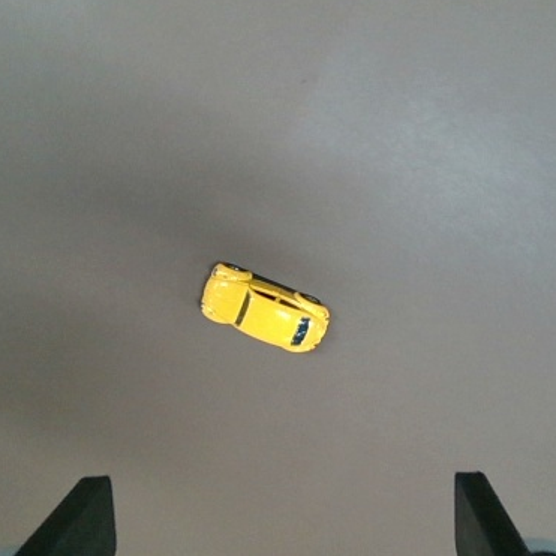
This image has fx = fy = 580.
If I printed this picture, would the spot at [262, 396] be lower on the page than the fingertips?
No.

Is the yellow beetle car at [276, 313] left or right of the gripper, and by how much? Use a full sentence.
The lateral offset of the yellow beetle car at [276, 313] from the gripper fingertips is 2.4 cm left.

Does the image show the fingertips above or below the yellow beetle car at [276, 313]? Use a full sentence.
The fingertips appear below the yellow beetle car at [276, 313] in the image.

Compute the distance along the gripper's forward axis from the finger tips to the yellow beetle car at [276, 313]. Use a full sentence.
The forward offset of the yellow beetle car at [276, 313] from the gripper's fingertips along the approach axis is 29.4 cm.

